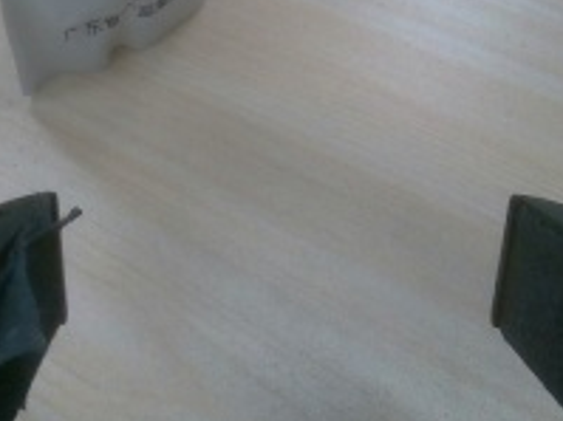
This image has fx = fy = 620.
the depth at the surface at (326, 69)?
around 7 inches
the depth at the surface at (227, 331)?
around 6 inches
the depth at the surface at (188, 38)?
around 8 inches
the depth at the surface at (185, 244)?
around 6 inches
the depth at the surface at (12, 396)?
around 3 inches
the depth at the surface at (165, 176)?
around 6 inches
